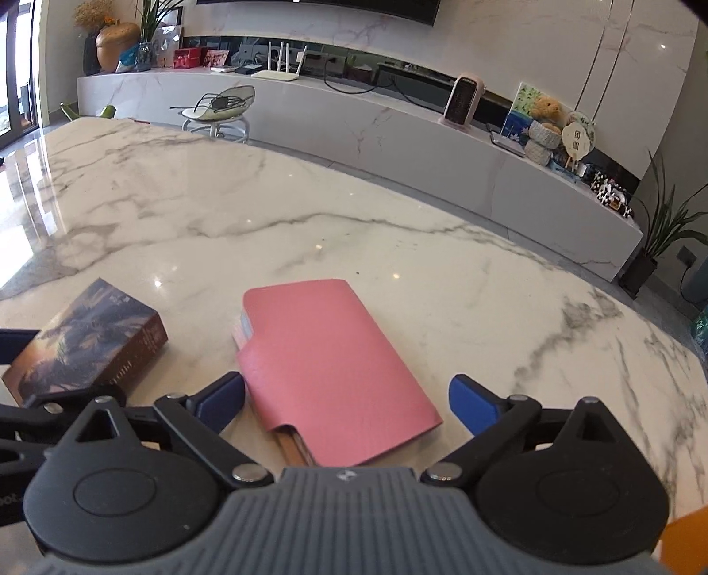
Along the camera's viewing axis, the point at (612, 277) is 117.9 cm out.
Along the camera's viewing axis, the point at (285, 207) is 27.5 cm out.
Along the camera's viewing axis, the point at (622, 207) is 103.1 cm out.
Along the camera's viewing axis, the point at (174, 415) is 7.7 cm out.
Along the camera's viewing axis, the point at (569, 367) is 21.2 cm out.
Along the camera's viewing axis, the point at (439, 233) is 29.7 cm out.
